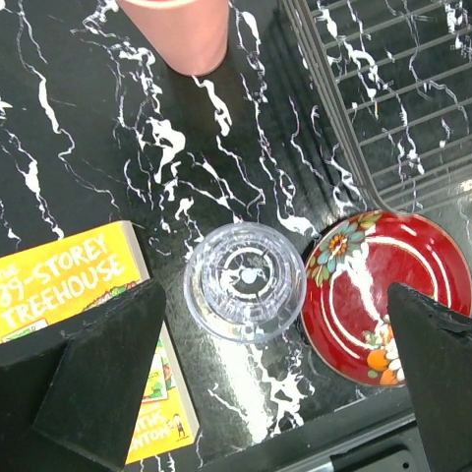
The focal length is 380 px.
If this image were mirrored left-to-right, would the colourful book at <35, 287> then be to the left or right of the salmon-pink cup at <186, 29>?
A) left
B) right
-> B
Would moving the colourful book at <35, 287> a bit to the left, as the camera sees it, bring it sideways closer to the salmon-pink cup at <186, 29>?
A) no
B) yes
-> A
